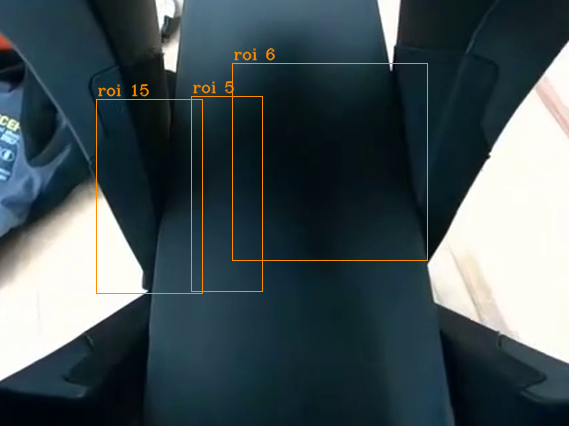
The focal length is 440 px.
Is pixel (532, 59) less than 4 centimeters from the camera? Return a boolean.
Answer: false
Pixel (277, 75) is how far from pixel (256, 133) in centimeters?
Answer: 1.5 centimeters
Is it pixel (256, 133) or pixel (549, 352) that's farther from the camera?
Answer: pixel (549, 352)
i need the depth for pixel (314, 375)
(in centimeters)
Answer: 7.2 centimeters
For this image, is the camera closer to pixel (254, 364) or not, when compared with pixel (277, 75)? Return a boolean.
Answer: true
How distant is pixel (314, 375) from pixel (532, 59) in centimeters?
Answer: 6.0 centimeters
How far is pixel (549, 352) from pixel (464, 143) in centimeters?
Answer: 21.7 centimeters
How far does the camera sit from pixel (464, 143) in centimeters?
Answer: 8.1 centimeters
